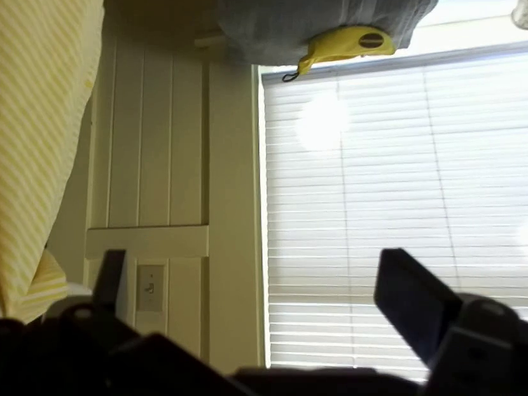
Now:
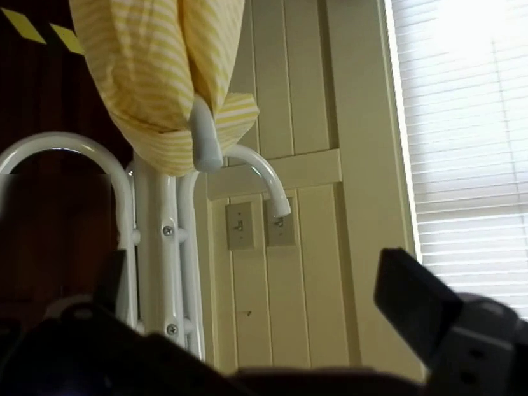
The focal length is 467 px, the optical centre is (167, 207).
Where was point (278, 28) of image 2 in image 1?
[166, 102]
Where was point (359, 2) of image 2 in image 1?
[237, 92]
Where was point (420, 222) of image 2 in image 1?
[270, 302]
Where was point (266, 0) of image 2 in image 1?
[158, 72]
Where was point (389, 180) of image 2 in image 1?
[248, 261]
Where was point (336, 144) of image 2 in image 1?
[206, 221]
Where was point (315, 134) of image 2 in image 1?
[189, 208]
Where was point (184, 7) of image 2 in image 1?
out of view
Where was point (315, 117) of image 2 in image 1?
[191, 192]
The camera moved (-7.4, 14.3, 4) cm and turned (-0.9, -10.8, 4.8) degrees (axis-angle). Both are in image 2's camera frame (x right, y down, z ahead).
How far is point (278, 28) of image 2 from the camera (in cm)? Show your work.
In image 1: (166, 102)
Lens distortion: small
With the camera's turn undone = (166, 102) rotated by (0.9, 10.8, -4.8) degrees = (246, 89)
Shift in y = 89 − 28 = 61 px
Pixels from centre = 89 − 207 = -118 px
Depth = (focal length × move down − pixels from centre × move ahead) / shift = (467 × 14.3 − (-118) × 4) / 61 = (6678.1 − (-472)) / 61 = 7150.1 / 61 = 117.2 cm
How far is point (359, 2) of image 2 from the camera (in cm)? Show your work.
In image 1: (237, 92)
Lens distortion: small
With the camera's turn undone = (237, 92) rotated by (0.9, 10.8, -4.8) degrees = (320, 69)
Shift in y = 69 − 2 = 67 px
Pixels from centre = 69 − 207 = -138 px
Depth = (focal length × move down − pixels from centre × move ahead) / shift = (467 × 14.3 − (-138) × 4) / 67 = (6678.1 − (-552)) / 67 = 7230.1 / 67 = 107.9 cm
